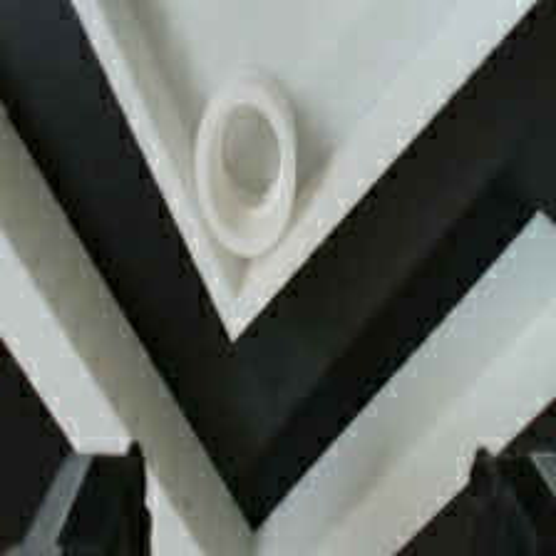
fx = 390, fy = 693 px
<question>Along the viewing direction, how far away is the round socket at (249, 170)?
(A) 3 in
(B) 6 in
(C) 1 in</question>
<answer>(B)</answer>
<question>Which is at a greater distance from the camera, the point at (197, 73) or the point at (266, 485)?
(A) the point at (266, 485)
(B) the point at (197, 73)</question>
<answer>(A)</answer>
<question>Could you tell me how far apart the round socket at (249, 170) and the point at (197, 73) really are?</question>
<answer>1 in</answer>
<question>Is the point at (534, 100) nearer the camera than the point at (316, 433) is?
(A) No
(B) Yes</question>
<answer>(B)</answer>
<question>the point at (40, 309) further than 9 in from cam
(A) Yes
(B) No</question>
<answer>(B)</answer>
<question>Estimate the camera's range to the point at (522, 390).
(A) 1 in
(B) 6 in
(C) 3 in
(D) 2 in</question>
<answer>(B)</answer>
